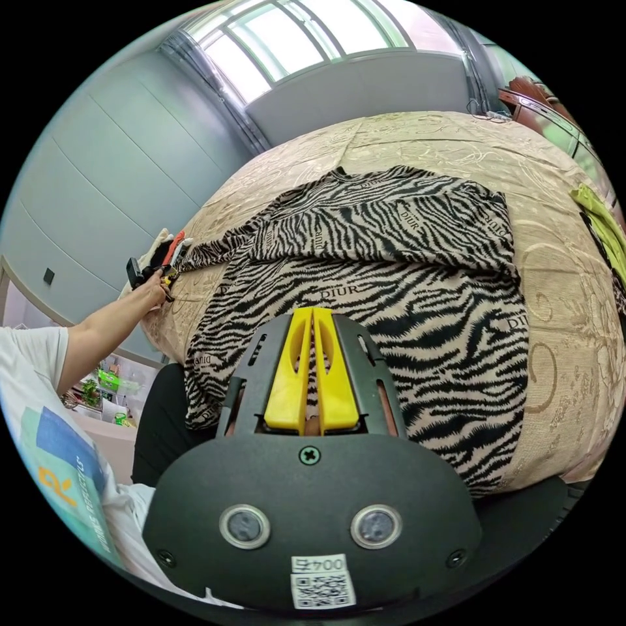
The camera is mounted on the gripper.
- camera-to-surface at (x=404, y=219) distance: 28.9cm.
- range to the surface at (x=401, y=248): 26.4cm.
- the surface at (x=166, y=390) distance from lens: 36.9cm.
